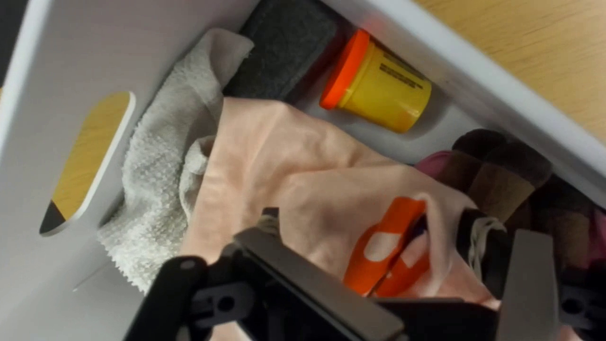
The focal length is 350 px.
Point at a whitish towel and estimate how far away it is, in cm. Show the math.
Location: (156, 156)
Edge pixels: (129, 141), (205, 168)
Span in the image = sqrt((205 - 129)^2 + (168 - 141)^2) = 81 px
Real span ≈ 4.5 cm
Distance from the camera = focal length * real span / span in the image = 350 * 4.5 / 81 = 19.4 cm
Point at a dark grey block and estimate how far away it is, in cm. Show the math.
Location: (288, 47)
Edge pixels: (242, 27), (317, 78)
Span in the image = sqrt((317 - 242)^2 + (78 - 27)^2) = 91 px
Real span ≈ 5.5 cm
Distance from the camera = focal length * real span / span in the image = 350 * 5.5 / 91 = 21.2 cm
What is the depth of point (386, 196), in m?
0.167
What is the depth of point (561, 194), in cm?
20.2
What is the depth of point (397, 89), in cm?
20.0
